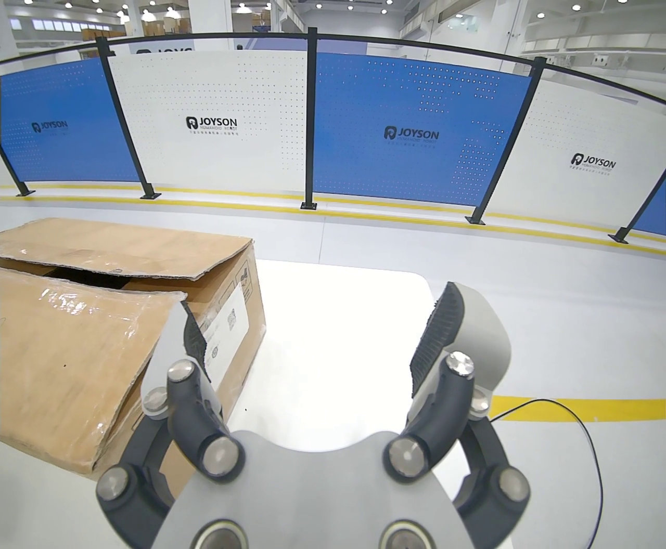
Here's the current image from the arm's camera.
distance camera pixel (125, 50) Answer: Seen from the camera, pixel (125, 50) lies at a depth of 1.57 metres.
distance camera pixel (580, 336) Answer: Seen from the camera, pixel (580, 336) lies at a depth of 1.22 metres.
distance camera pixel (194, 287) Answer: Seen from the camera, pixel (194, 287) lies at a depth of 0.22 metres.
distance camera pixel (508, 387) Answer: Seen from the camera, pixel (508, 387) lies at a depth of 0.99 metres.
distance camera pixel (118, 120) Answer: Seen from the camera, pixel (118, 120) lies at a depth of 1.86 metres.
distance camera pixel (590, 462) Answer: Seen from the camera, pixel (590, 462) lies at a depth of 0.76 metres.
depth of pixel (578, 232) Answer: Pixel (578, 232) is at a depth of 2.13 metres.
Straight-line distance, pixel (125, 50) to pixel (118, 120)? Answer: The distance separating pixel (125, 50) and pixel (118, 120) is roughly 0.52 metres.
